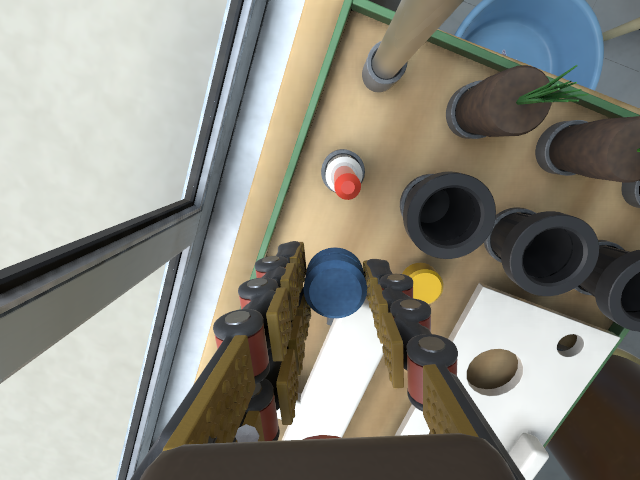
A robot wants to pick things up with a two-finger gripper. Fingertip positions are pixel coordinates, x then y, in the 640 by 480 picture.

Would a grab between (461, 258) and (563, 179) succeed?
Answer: No

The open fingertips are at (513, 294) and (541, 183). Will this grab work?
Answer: Yes

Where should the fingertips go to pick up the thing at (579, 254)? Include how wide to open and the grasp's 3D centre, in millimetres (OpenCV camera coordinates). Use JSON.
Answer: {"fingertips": [[495, 286], [560, 194]], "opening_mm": 74, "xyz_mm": [142, 2, 234]}

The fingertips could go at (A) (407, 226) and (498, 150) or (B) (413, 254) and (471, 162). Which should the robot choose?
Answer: B

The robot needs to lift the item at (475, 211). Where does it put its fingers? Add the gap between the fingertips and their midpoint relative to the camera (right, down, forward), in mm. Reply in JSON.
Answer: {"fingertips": [[403, 251], [469, 159]], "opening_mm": 74, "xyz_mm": [78, -22, 230]}

